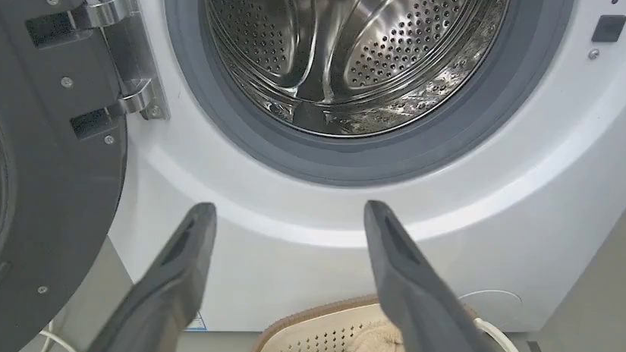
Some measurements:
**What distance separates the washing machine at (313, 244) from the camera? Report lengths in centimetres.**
Close to 46.9 centimetres.

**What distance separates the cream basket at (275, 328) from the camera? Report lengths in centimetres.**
Close to 46.3 centimetres.

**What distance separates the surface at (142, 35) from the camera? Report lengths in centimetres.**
Close to 34.9 centimetres.

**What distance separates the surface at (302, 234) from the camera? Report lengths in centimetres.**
Close to 47.0 centimetres.

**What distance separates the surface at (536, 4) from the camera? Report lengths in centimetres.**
Close to 33.8 centimetres.

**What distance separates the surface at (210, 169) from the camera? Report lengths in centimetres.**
Close to 43.6 centimetres.

